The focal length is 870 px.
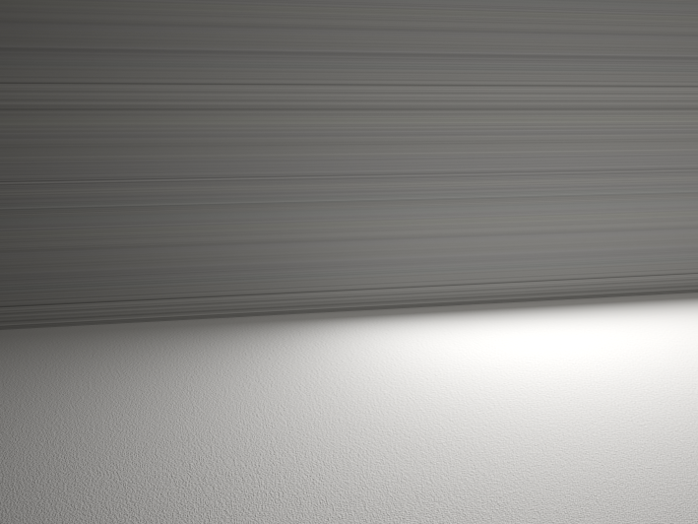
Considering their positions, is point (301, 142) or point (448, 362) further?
point (301, 142)

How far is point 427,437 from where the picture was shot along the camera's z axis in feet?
8.57

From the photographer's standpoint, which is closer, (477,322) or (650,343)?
(650,343)

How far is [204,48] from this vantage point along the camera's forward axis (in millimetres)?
3376

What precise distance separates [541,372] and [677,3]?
1771 millimetres

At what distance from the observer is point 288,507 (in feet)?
7.34

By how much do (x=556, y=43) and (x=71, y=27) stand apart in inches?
76.5

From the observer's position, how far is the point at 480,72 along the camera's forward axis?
3.59 metres

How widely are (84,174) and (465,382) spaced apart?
5.47 feet

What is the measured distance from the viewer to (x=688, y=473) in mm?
2399

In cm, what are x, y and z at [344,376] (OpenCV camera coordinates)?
(-2, 40, 306)

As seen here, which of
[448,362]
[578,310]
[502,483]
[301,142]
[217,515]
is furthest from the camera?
[578,310]

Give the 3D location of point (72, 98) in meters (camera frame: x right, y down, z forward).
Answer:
(-1.05, -0.62, 3.34)

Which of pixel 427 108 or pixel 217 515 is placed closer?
pixel 217 515

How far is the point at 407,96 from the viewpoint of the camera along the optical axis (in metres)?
3.56

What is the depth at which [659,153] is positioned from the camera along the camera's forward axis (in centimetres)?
383

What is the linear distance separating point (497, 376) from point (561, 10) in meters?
1.59

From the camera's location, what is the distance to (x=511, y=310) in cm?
378

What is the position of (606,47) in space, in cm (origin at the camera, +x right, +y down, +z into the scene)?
(111, -92, 366)

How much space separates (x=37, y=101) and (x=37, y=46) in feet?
0.67

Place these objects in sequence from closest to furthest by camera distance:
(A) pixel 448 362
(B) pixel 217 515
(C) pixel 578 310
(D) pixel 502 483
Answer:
(B) pixel 217 515, (D) pixel 502 483, (A) pixel 448 362, (C) pixel 578 310

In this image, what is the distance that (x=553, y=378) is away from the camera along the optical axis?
10.00 ft

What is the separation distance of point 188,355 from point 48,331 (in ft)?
2.11
